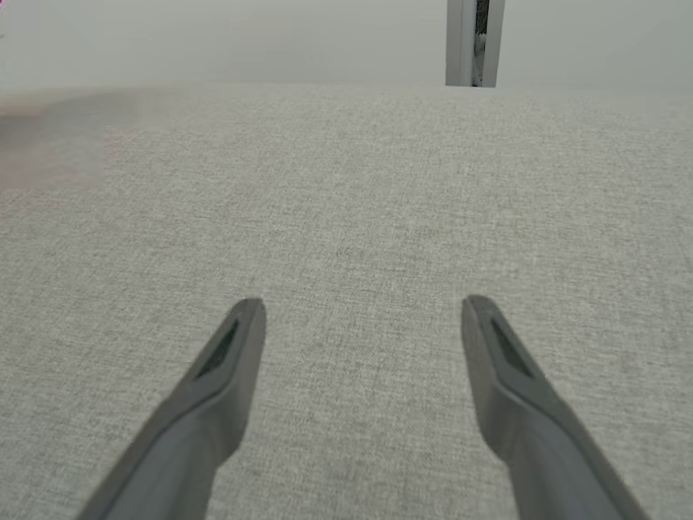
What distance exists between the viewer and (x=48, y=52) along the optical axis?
0.737 metres

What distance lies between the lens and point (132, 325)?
18.7 cm

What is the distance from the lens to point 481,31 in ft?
1.908

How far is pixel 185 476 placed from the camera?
69mm

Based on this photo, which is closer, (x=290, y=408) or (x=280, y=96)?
(x=290, y=408)

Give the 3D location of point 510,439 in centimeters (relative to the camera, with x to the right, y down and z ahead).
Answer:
(2.7, 2.9, 8.1)

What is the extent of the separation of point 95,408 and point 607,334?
17.2cm

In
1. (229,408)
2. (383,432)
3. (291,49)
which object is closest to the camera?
(229,408)

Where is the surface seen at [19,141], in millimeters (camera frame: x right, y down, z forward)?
(-221, -80, 326)

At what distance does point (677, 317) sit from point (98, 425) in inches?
7.74

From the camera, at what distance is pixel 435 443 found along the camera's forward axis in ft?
0.472

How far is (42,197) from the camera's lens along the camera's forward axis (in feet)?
0.857

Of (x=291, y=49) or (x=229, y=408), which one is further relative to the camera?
(x=291, y=49)

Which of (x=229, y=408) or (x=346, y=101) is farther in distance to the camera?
(x=346, y=101)

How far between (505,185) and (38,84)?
83.8 centimetres

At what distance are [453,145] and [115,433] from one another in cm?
21.1

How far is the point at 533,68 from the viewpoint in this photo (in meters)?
0.585

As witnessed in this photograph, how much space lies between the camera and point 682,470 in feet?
0.435

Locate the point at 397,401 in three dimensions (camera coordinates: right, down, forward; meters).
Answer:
(0.016, 0.043, 0.154)

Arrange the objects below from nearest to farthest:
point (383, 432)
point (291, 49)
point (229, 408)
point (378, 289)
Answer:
point (229, 408) → point (383, 432) → point (378, 289) → point (291, 49)

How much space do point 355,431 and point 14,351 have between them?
132 millimetres

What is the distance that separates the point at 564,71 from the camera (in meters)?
0.576

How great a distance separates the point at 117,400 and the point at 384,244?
114 mm
